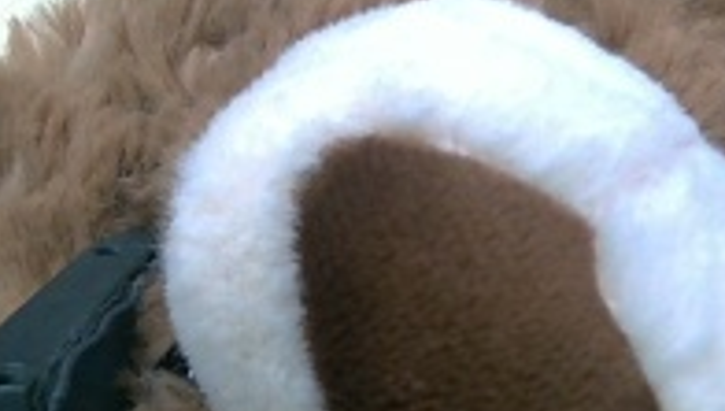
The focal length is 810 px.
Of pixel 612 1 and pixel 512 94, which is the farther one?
pixel 612 1

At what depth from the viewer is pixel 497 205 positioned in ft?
0.237

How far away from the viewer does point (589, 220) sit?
0.233 feet

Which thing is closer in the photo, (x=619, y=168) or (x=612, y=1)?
(x=619, y=168)

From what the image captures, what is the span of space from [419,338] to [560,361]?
0.49 inches

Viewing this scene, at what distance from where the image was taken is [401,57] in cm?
7.6

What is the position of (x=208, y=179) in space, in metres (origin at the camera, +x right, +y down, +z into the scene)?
(-0.014, -0.002, 0.078)

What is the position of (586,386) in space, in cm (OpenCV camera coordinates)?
(1.9, 1.5, 6.7)

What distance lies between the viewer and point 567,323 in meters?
0.068

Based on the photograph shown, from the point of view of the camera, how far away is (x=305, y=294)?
7.4 cm

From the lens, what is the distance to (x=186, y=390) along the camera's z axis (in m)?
0.079

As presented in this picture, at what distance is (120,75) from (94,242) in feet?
0.066

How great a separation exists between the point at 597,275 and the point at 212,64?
52 millimetres

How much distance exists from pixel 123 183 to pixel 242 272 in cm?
2.9

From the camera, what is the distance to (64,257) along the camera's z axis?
95mm

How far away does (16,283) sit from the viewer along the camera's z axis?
0.309ft

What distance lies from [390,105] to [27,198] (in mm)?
47

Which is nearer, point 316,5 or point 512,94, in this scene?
point 512,94

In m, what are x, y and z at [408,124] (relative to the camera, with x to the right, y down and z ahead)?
(0.004, -0.008, 0.075)

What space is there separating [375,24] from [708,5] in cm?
5.1

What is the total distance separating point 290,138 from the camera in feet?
0.252
